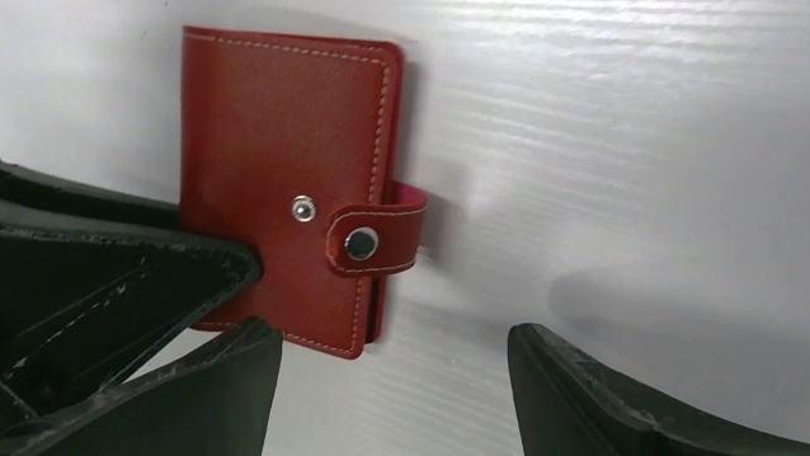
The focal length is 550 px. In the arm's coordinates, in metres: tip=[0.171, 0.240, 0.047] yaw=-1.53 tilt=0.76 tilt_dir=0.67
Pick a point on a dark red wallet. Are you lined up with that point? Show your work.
Dark red wallet: pixel (291, 189)
Where the gripper would land if it went straight down: (454, 285)
Offset right in the picture: about -0.051 m
Offset up in the picture: about 0.030 m
Picture right, in the arm's axes = (cos(yaw), sin(yaw)) = (cos(-1.53), sin(-1.53)) = (0.041, -0.999)
Picture up, in the arm's axes = (-sin(yaw), cos(yaw)) = (0.999, 0.041)
Move = offset right * picture right + offset up * picture up = -0.051 * (0.041, -0.999) + 0.030 * (0.999, 0.041) = (0.028, 0.052) m
New position = tip + move = (0.171, 0.240) + (0.028, 0.052) = (0.199, 0.292) m
Length of the move = sqrt(0.028^2 + 0.052^2) = 0.059 m
Lined up (within 0.02 m)? 0.059 >= 0.02, so no
